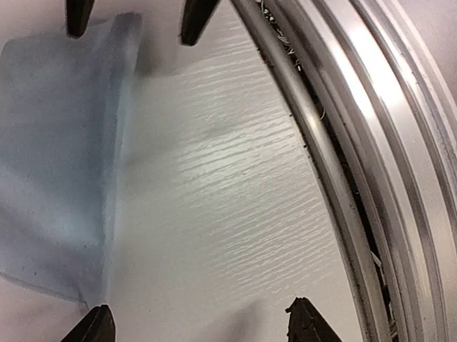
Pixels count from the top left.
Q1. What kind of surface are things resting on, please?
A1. A pale, smooth, slightly shiny surface.

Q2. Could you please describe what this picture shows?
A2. A blue-grey cloth lies on a pale, smooth surface beside curved silvery metal rails, with dark gripper tips visible at the top and bottom edges.

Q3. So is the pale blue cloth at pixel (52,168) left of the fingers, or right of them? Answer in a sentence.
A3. With respect to the fingers, the pale blue cloth at pixel (52,168) is located on the left.

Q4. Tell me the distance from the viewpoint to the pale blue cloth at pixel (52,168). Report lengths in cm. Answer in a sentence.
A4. From the viewpoint of this photo, the pale blue cloth at pixel (52,168) is 12.4 cm away.

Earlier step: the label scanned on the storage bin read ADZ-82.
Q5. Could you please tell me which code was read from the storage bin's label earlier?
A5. The code read from the storage bin's label was ADZ-82.

